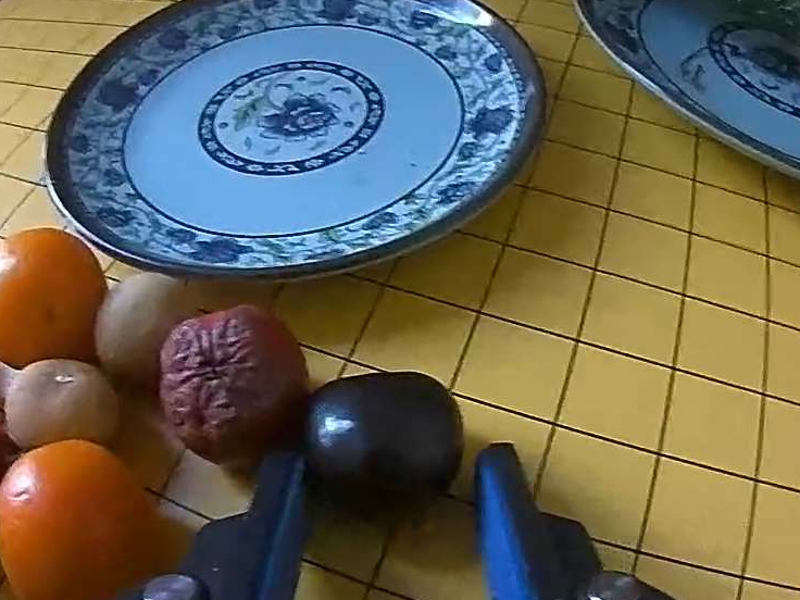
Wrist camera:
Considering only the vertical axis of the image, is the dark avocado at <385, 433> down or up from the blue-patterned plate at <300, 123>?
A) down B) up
A) down

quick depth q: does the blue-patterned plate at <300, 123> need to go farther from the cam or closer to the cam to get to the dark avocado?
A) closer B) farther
A) closer

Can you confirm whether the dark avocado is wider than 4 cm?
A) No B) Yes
A) No

